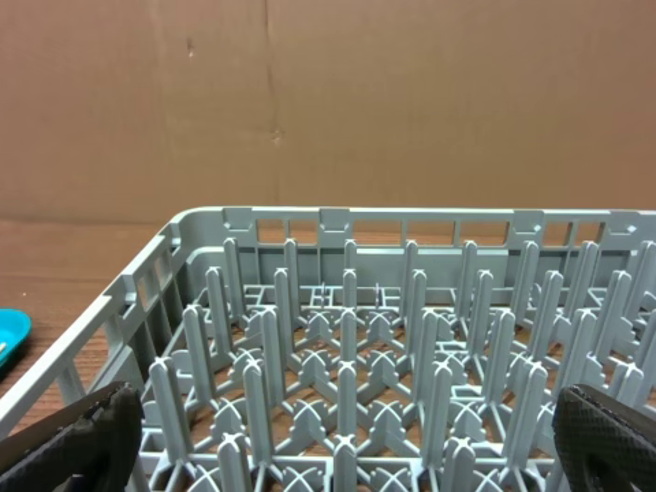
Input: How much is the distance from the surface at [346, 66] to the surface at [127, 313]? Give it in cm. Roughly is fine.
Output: 39 cm
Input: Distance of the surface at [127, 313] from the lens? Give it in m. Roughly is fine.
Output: 0.30 m
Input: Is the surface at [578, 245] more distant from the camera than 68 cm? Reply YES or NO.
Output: NO
